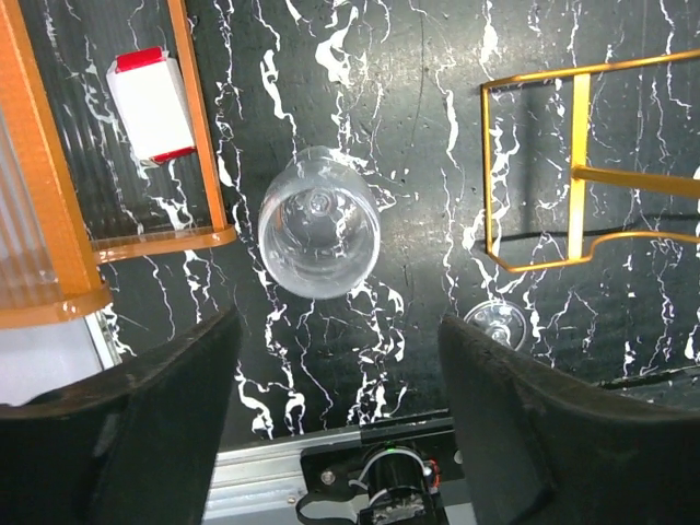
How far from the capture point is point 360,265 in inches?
8.71

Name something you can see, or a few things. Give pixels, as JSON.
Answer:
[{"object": "clear wine glass", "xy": [319, 222]}, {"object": "thin orange-gold wine glass rack", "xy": [580, 164]}]

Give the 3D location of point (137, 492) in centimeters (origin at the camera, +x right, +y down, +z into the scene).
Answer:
(-3.7, 4.2, 7.7)

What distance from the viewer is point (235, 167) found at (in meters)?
0.366

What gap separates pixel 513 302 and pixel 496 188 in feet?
0.374

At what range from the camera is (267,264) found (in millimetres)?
208

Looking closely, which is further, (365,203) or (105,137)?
(105,137)

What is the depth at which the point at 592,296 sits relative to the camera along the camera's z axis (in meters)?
0.416

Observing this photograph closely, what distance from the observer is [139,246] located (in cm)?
34.0

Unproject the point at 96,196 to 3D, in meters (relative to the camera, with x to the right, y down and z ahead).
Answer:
(-0.212, -0.060, 0.369)

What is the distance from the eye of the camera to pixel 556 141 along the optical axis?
367 mm

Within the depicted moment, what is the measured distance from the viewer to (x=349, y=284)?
0.710ft

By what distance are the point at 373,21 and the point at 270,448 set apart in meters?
0.424

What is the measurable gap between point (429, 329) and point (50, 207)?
1.068ft

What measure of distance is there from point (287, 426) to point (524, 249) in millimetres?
299

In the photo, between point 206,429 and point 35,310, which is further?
point 35,310

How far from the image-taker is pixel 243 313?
0.410 metres

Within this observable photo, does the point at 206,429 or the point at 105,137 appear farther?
the point at 105,137
